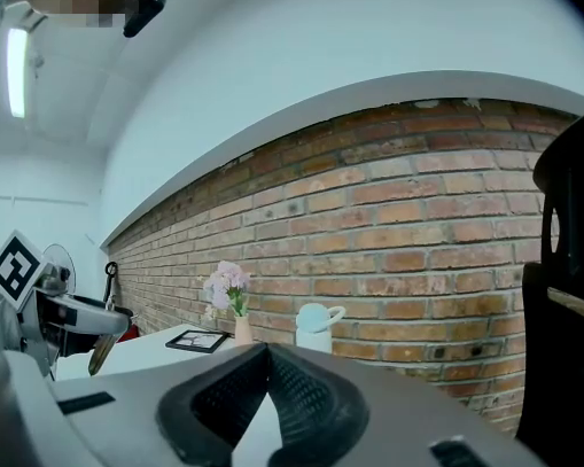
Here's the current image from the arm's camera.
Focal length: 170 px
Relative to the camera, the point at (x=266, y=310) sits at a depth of 51.9cm.
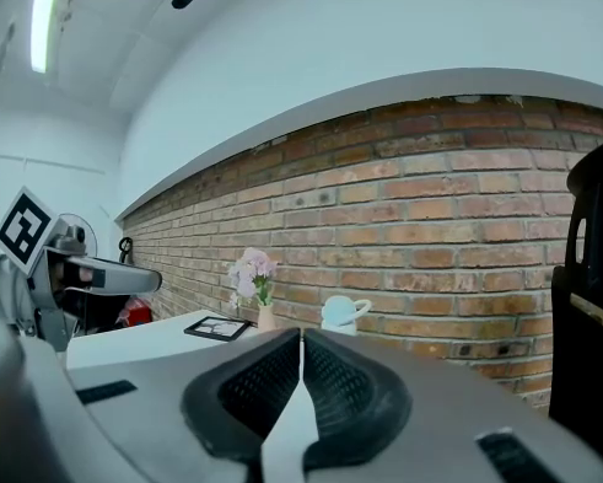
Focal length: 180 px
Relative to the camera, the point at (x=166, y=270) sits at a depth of 109.4cm.
